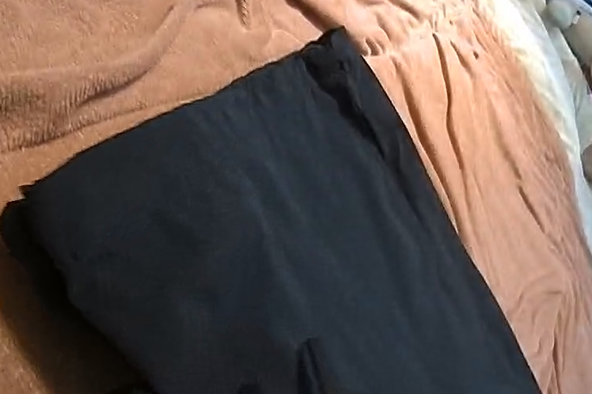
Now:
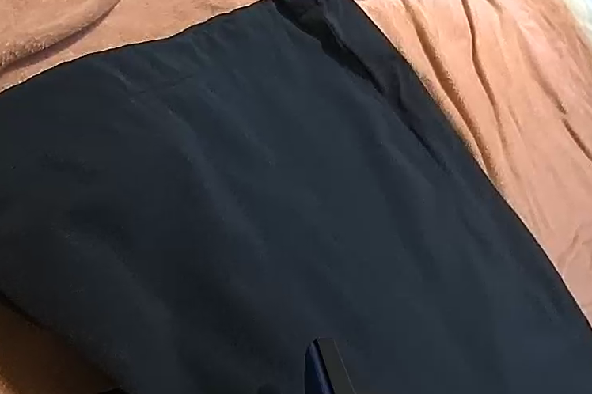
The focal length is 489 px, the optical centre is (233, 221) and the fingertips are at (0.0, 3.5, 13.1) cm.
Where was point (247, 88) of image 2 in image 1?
[283, 144]
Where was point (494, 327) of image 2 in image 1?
[462, 375]
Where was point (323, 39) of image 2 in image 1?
[341, 102]
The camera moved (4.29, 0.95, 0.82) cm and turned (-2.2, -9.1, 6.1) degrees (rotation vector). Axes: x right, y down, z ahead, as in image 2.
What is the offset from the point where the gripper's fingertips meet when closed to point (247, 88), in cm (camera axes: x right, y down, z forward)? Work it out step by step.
In image 1: (283, 144)
Lens distortion: small
Corrected for the turn = (283, 144) rotated by (2.2, 9.1, -6.1) degrees = (354, 113)
Shift in x = 354 - 247 = 107 px
Pixels from centre = 354 - 233 = 121 px
Depth = (focal length * move right - pixels from centre * move ahead) / shift = (489 * 4.29 - 121 * 0.82) / 107 = (2097.81 - 99.22) / 107 = 1998.59 / 107 = 18.7 cm
Right of the camera = (x - centre x) * depth / focal length = (247 - 233) * 18.7 / 489 = 0.5 cm
Down from the camera = (y - centre y) * depth / focal length = (88 - 221) * 18.7 / 489 = -5.1 cm
Offset = (right, down, depth) - fingertips = (0.5, -5.1, 18.7) - (0.0, 3.5, 13.1) = (0.5, -8.6, 5.6) cm
Between the fingers? no
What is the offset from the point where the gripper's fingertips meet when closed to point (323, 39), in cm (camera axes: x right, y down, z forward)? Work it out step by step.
In image 1: (341, 102)
Lens distortion: large, but it has little effect on this depth
Corrected for the turn = (341, 102) rotated by (2.2, 9.1, -6.1) degrees = (412, 60)
Shift in x = 412 - 323 = 89 px
Pixels from centre = 412 - 233 = 179 px
Depth = (focal length * move right - pixels from centre * move ahead) / shift = (489 * 4.29 - 179 * 0.82) / 89 = (2097.81 - 146.78) / 89 = 1951.03 / 89 = 21.9 cm
Right of the camera ~ 4.3 cm
Down from the camera ~ -8.7 cm
Offset = (right, down, depth) - fingertips = (4.3, -8.7, 21.9) - (0.0, 3.5, 13.1) = (4.3, -12.2, 8.8) cm
Between the fingers? no
